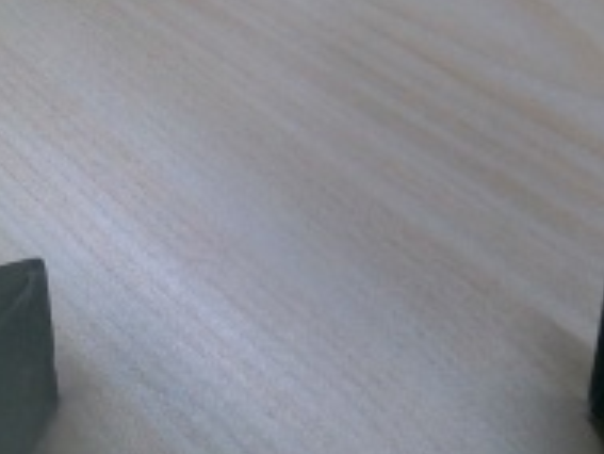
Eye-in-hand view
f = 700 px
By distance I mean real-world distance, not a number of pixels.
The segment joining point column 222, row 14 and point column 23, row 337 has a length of 87 mm.
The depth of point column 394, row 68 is 137 mm.
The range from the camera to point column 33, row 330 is 82 mm.
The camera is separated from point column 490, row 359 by 109 mm.
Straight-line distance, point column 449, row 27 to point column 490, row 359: 70 mm.
